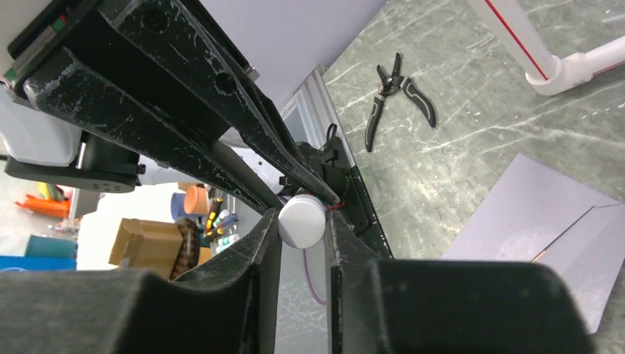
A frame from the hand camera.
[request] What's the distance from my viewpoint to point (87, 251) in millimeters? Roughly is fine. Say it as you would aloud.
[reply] Two thousand one hundred eighty-eight millimetres
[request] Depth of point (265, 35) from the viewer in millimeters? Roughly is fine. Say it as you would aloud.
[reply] Six hundred thirty-one millimetres
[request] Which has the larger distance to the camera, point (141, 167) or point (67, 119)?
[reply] Point (141, 167)
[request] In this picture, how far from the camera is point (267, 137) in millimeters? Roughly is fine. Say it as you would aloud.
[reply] One hundred forty-five millimetres
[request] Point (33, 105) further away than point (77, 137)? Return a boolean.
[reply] False
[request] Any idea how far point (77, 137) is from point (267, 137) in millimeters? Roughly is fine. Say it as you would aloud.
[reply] Three hundred twenty-one millimetres
